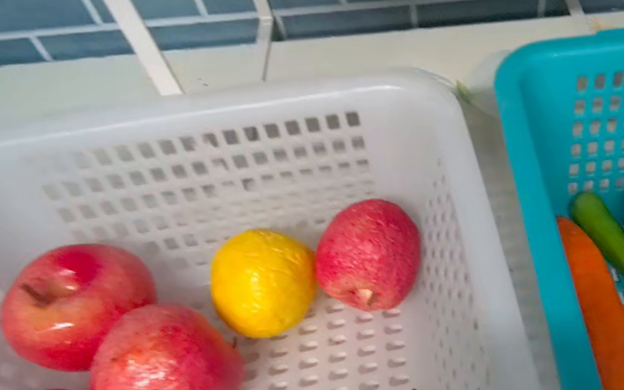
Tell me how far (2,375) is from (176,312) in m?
0.096

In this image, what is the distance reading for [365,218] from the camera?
0.907 feet

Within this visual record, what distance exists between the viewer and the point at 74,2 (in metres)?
0.553

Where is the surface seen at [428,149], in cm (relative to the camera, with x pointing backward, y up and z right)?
(-25.9, 2.1, 6.0)

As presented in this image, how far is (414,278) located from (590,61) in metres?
0.150

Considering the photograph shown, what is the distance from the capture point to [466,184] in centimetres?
22.0

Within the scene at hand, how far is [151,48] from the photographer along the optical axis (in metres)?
0.315

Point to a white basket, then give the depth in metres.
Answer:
(201,107), 0.293 metres

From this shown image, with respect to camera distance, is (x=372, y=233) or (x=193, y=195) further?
(x=193, y=195)

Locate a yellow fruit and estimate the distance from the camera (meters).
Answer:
[262, 283], 0.281 meters

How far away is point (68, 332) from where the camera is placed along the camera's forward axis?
29.3 cm

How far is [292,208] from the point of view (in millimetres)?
315

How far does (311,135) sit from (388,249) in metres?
0.070

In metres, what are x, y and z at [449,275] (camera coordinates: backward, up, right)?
(-0.227, -0.034, 0.062)

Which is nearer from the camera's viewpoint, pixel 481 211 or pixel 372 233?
pixel 481 211

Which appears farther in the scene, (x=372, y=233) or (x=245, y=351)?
(x=245, y=351)

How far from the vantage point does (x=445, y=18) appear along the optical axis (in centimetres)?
50.4

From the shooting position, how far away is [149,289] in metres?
0.319

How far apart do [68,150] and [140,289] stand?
7.3 centimetres
